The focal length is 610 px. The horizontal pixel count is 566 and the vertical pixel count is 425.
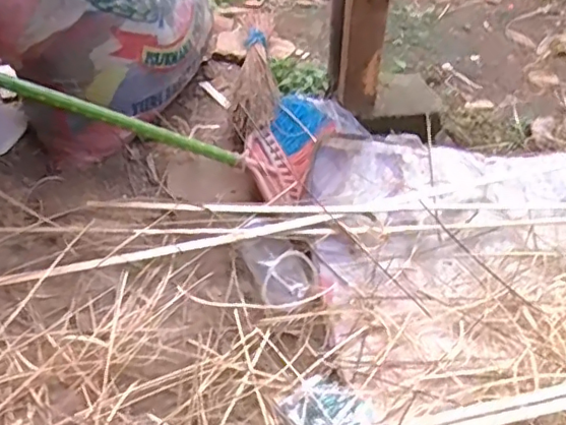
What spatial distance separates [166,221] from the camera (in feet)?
3.012

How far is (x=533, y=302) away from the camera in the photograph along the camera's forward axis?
88.1 cm

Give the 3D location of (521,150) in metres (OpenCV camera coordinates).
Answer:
(0.466, -0.120, 1.183)

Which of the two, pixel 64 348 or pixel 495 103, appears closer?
pixel 64 348

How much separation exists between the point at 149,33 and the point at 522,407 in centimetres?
76.2

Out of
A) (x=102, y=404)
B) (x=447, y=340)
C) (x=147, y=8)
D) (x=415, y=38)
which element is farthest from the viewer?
(x=415, y=38)

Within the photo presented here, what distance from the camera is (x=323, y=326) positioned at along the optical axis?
840 mm

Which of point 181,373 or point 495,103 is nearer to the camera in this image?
point 181,373

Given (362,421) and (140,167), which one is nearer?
(362,421)

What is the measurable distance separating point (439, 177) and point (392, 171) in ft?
0.271

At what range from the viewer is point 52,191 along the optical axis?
101.3cm

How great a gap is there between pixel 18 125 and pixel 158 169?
275 mm

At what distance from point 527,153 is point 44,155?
897mm

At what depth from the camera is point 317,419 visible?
73.9 cm

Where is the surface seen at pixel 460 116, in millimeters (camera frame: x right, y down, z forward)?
(369, -199, 1259)

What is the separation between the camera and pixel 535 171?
3.651 feet

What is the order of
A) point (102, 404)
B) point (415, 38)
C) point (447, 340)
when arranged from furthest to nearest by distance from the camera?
1. point (415, 38)
2. point (447, 340)
3. point (102, 404)

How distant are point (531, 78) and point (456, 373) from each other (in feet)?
2.843

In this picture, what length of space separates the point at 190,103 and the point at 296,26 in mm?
522

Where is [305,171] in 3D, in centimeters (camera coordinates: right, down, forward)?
(3.7, -6.8, 100.5)

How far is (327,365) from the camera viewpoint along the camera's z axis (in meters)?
0.798

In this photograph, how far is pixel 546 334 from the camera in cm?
85.2

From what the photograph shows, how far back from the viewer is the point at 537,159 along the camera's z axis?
1149 millimetres
